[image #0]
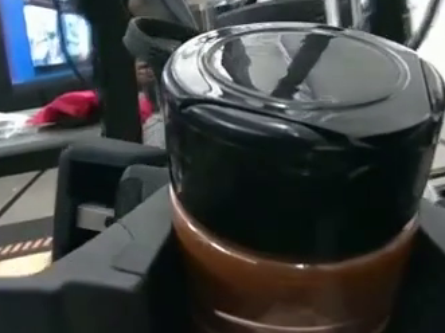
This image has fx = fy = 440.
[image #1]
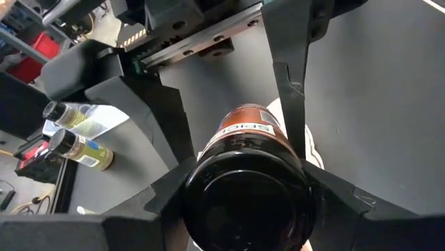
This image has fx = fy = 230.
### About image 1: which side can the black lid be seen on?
left

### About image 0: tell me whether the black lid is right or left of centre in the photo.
right

